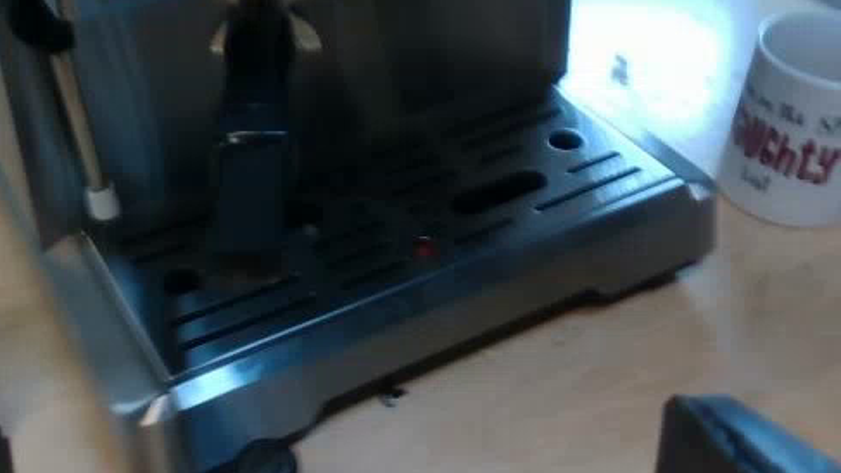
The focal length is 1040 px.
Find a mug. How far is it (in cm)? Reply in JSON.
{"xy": [793, 121], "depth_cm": 54.7}
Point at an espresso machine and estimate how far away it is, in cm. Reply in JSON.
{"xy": [323, 73], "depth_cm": 52.5}
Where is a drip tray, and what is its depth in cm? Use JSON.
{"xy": [427, 245], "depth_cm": 49.8}
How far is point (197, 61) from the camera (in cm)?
48.2
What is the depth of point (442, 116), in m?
0.576
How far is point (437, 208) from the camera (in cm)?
51.9
